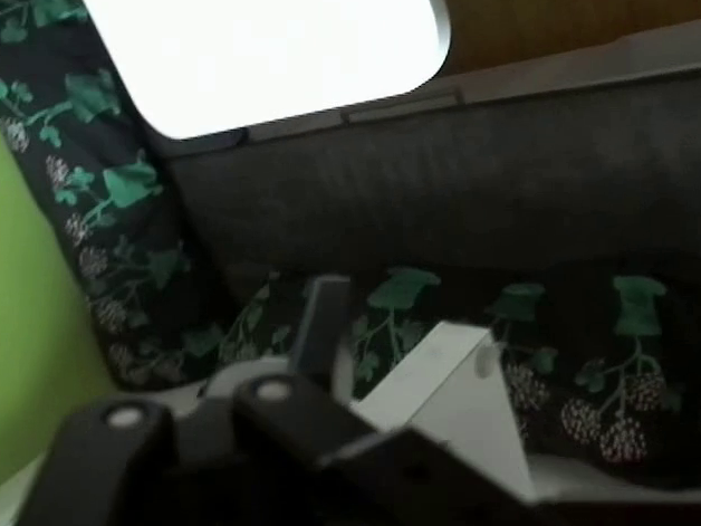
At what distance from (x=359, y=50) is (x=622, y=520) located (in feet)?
3.499

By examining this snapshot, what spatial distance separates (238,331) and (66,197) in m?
0.493

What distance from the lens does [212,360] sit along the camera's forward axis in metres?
1.969

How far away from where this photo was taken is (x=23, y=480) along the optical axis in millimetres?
1772

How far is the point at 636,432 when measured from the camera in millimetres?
1131

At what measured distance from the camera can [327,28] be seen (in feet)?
3.687

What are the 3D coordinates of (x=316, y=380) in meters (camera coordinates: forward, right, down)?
(0.127, -0.005, 0.018)

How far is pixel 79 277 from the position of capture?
6.393ft

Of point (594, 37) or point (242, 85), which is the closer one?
point (242, 85)

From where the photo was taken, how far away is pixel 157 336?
1.941m

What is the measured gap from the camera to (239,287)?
6.738 ft

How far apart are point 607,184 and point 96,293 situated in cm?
121.8

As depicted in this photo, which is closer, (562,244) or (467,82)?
(562,244)

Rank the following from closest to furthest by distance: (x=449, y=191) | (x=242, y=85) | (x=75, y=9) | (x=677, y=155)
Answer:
(x=677, y=155)
(x=242, y=85)
(x=449, y=191)
(x=75, y=9)

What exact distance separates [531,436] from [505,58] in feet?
3.016

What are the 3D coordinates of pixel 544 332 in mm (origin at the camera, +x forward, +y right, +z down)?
(1297, 311, 111)

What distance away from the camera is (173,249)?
1947mm

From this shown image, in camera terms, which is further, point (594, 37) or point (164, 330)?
point (164, 330)

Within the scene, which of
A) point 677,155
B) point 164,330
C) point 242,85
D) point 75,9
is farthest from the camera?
point 164,330

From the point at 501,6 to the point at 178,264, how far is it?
944mm

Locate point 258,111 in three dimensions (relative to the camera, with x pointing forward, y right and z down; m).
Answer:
(1.318, -0.146, -0.244)

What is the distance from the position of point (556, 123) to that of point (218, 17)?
54.2 centimetres

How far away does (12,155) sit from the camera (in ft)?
6.124
